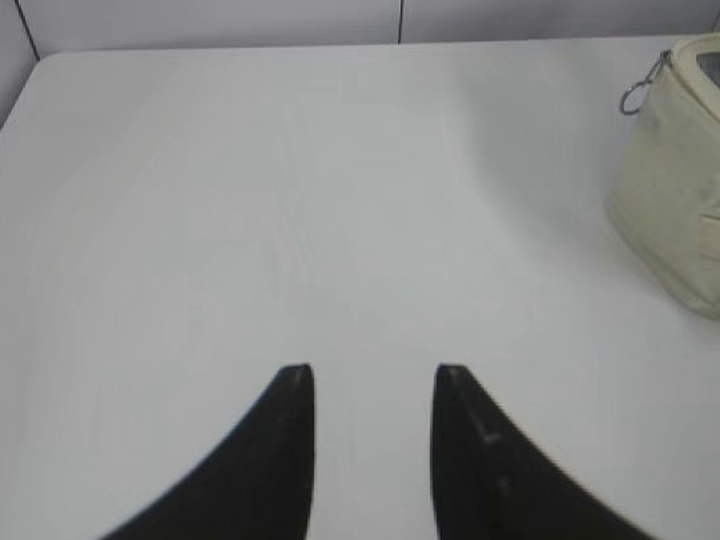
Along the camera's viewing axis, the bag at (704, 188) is 0.401m out.
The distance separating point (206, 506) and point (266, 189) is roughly 0.473m.
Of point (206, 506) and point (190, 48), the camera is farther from point (190, 48).
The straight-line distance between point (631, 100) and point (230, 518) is 0.655m.
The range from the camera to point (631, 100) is 0.633m.
